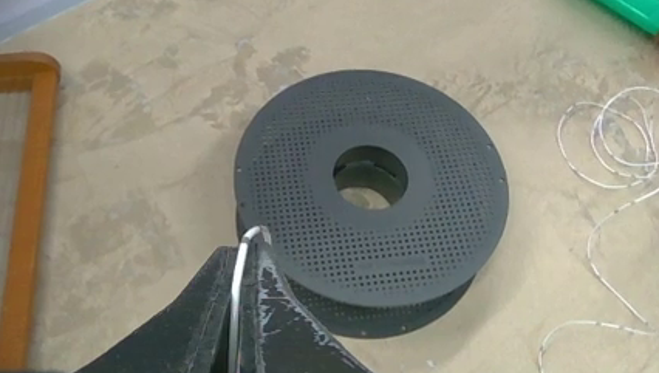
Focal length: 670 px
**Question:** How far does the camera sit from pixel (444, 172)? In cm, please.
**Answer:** 49.4 cm

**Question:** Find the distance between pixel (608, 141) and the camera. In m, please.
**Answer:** 0.607 m

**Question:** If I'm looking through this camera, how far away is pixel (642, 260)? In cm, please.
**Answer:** 54.9 cm

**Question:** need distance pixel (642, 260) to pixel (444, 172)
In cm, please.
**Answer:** 18.6 cm

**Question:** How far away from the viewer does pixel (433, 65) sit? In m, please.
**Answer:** 0.636 m

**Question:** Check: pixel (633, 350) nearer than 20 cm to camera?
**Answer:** no

